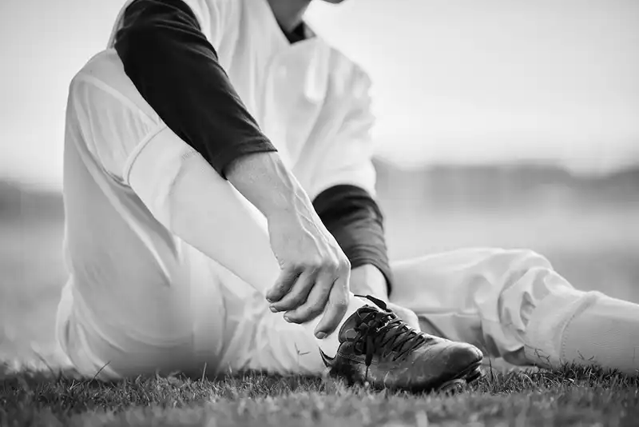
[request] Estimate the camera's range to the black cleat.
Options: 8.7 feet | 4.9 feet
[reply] 4.9 feet
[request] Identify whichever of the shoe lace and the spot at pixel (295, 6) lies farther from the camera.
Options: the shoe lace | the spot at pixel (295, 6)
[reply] the spot at pixel (295, 6)
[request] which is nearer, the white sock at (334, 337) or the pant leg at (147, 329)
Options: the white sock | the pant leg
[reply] the white sock
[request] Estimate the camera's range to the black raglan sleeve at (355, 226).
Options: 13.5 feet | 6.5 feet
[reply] 6.5 feet
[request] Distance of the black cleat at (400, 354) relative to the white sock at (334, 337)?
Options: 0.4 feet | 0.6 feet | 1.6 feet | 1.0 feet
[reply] 0.4 feet
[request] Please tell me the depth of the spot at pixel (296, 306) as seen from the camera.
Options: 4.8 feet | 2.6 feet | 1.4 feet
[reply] 4.8 feet
